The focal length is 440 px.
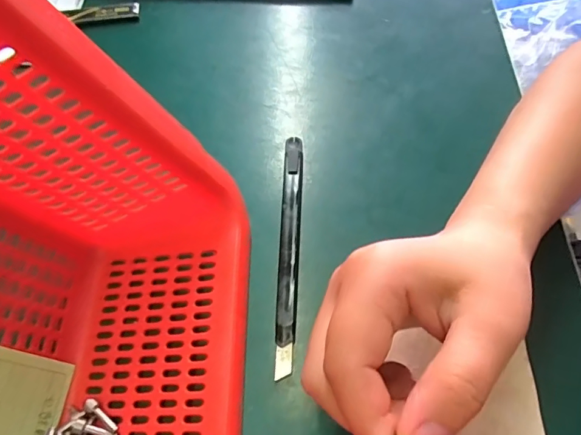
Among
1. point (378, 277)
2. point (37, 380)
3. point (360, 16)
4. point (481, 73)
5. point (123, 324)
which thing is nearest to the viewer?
point (378, 277)

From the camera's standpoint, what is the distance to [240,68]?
1.127 feet

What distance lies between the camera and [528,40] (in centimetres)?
66.0

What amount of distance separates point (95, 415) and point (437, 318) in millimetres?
181

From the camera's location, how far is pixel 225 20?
1.210 feet

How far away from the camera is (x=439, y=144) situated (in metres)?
0.31

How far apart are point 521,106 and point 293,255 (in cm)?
15.8

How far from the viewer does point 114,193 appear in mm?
243

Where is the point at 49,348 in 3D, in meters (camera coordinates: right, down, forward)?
(-0.130, 0.071, 0.238)

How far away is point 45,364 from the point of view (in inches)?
9.12

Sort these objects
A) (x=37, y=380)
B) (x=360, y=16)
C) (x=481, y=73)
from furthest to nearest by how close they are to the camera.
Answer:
(x=360, y=16) → (x=481, y=73) → (x=37, y=380)

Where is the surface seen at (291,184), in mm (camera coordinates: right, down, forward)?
(1, -21, 285)

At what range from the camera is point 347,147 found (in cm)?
30.5

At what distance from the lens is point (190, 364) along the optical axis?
0.773ft

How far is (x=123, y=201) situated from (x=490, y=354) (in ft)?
0.66

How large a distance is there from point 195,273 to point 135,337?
48 mm

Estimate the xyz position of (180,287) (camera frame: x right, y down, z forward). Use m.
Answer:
(-0.064, 0.041, 0.257)

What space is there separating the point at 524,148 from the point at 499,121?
94 mm

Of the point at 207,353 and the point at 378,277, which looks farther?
the point at 207,353

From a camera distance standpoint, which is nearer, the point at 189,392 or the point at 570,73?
the point at 189,392

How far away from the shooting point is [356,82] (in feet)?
1.09

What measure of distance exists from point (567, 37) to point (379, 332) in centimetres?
73.8

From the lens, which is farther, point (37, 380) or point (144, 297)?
point (144, 297)
